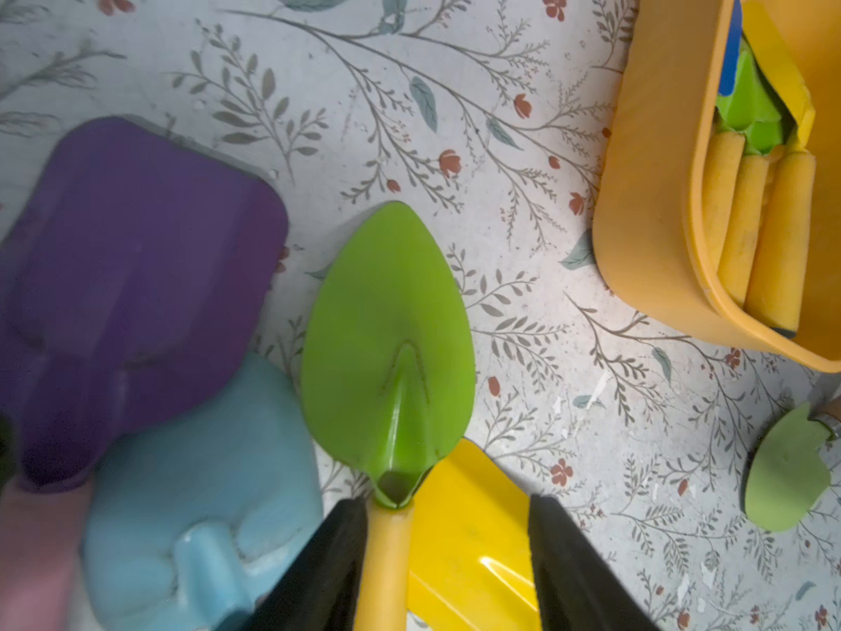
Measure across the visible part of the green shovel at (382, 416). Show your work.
Actual size ≈ 6.4 cm
Opposite edges: (304, 416), (469, 416)
Size in the image = 469 − 304 = 165 px
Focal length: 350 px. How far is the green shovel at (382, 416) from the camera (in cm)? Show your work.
Depth = focal length × actual size / size in the image = 350 × 6.4 / 165 = 13.6 cm
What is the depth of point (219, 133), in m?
0.130
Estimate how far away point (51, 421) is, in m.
0.093
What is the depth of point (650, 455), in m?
0.216
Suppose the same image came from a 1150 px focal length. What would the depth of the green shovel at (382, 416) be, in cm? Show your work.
Depth = focal length × actual size / size in the image = 1150 × 6.4 / 165 = 44.6 cm
